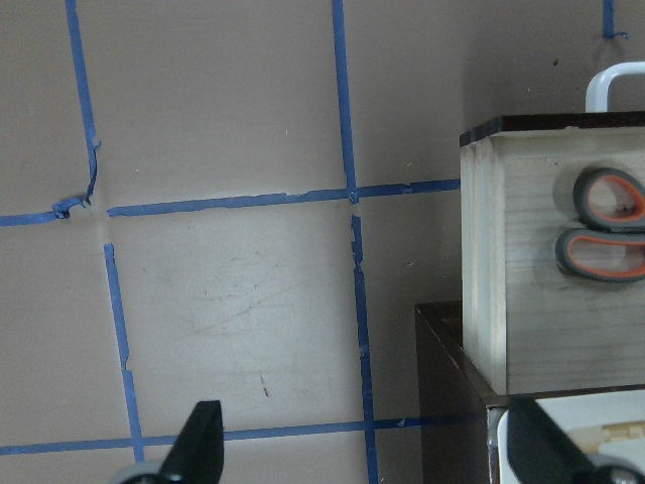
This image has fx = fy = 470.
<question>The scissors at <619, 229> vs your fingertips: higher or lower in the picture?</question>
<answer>Higher.</answer>
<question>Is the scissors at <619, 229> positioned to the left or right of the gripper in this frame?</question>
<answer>Right.</answer>
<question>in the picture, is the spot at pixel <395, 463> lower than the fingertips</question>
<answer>Yes.</answer>
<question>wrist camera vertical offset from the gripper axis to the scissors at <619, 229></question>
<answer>Up by 4.9 cm.</answer>
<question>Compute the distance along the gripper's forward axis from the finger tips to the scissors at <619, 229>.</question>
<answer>Approx. 17.1 cm.</answer>
